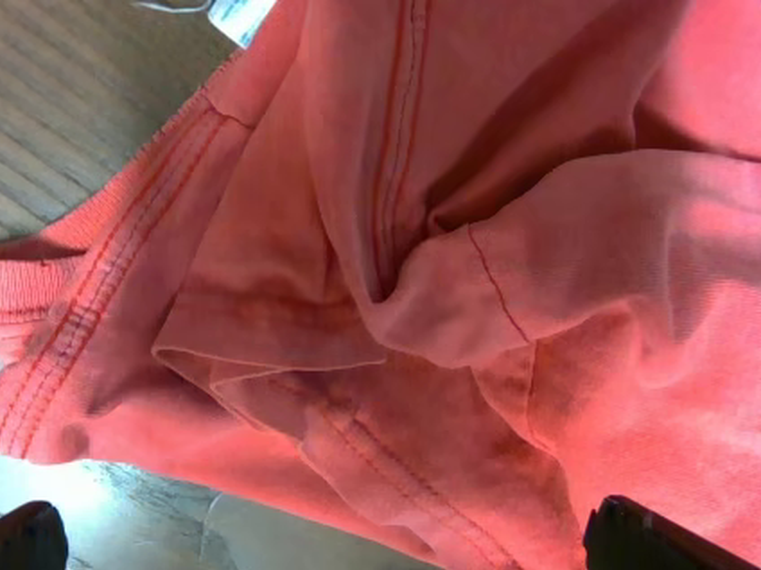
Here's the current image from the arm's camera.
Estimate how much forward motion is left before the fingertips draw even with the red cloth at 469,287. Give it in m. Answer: About 0.065 m.
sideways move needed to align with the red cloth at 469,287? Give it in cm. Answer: Approximately 3.6 cm right.
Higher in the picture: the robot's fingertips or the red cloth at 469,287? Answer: In the picture, the red cloth at 469,287 appears higher than the robot's fingertips.
